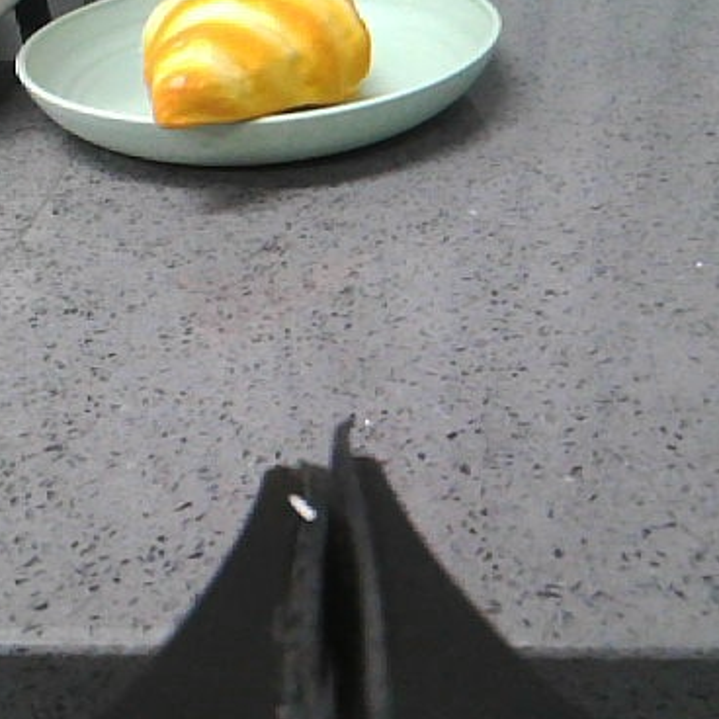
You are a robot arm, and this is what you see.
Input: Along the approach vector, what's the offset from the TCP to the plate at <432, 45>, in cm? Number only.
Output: 32.9
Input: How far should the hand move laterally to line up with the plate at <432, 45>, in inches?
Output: 1.9 to the right
